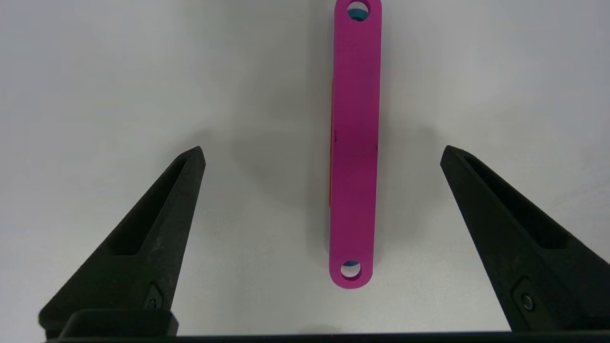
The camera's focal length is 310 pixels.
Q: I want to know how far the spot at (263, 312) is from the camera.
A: approximately 0.153 m
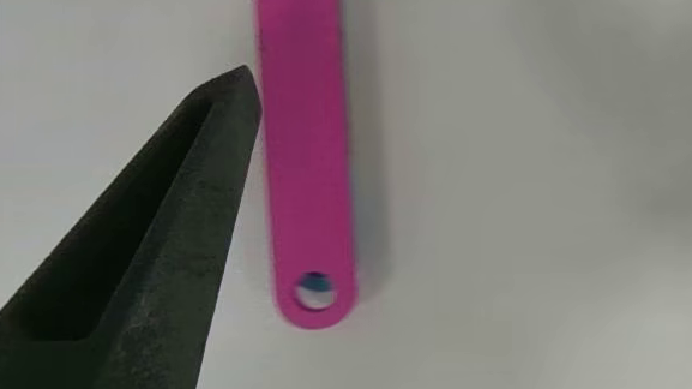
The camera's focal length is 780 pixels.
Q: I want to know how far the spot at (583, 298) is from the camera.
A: approximately 0.193 m
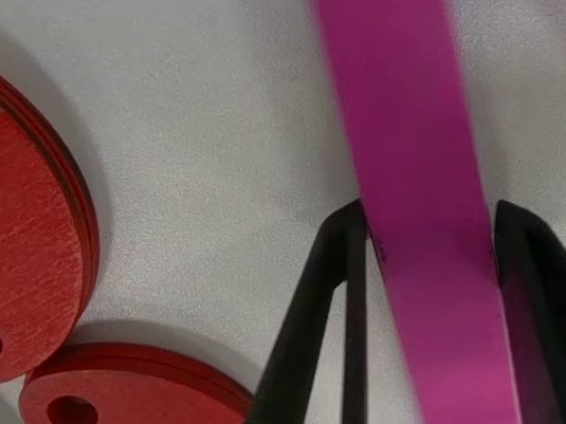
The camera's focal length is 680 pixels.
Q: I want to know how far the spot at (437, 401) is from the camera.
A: approximately 0.122 m
